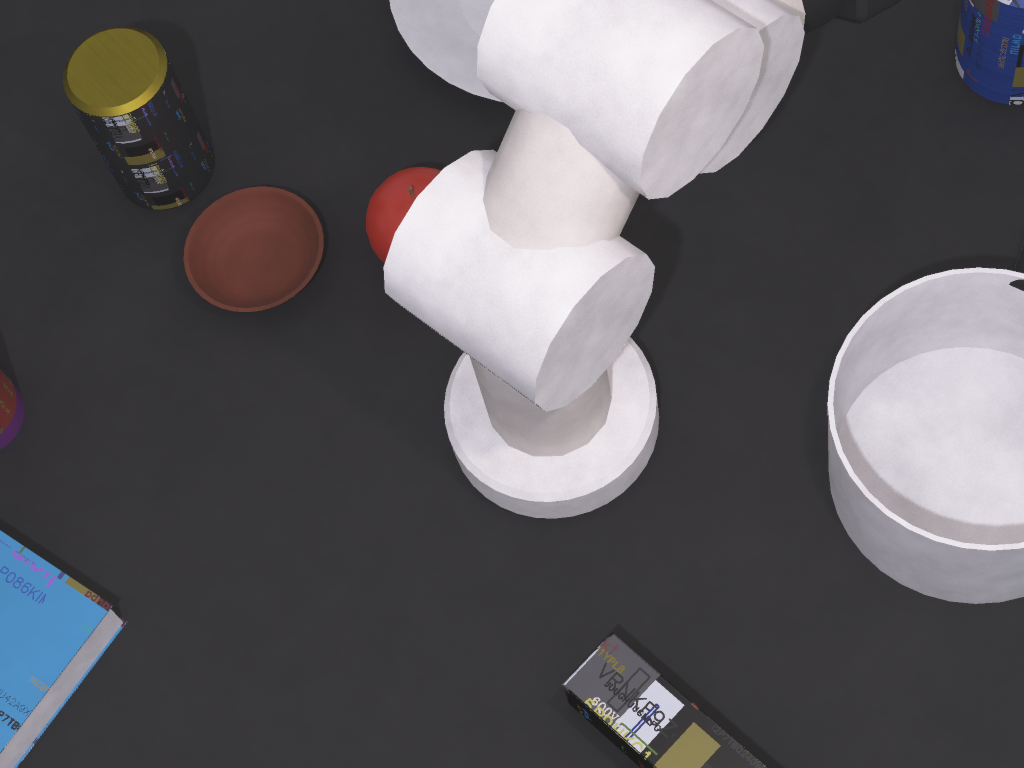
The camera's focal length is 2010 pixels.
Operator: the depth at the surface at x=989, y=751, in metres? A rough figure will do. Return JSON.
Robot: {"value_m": 1.1}
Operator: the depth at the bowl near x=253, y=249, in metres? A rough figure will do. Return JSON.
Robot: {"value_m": 1.3}
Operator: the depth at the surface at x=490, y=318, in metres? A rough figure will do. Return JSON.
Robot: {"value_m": 1.0}
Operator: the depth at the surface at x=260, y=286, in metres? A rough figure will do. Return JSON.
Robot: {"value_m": 1.3}
